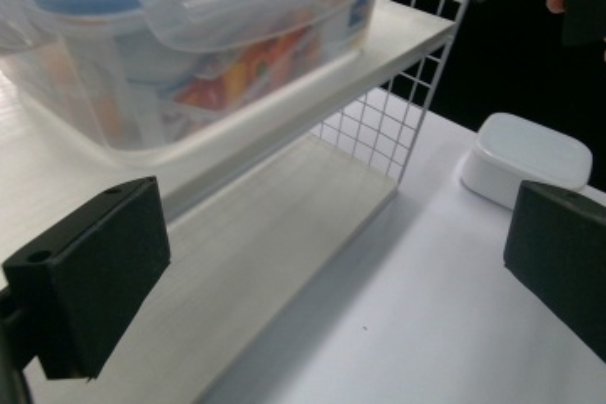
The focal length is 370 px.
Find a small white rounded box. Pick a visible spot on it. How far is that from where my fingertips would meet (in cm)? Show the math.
Where the fingertips would meet: pixel (344, 208), depth ≈ 11.2 cm
Small white rounded box: pixel (529, 155), depth ≈ 41.4 cm
Ahead = object depth - fingertip depth = 41.4 - 11.2 = 30.2 cm
Right of the fingertips ≈ 23.8 cm
Down from the fingertips ≈ -5.5 cm
Straight-line distance = sqrt(ahead^2 + right^2 + down^2) = sqrt(30.2^2 + 23.8^2 + (-5.5)^2) = 38.8 cm
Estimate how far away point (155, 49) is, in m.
0.12
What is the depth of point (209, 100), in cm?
15.3
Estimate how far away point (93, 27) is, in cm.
10.3
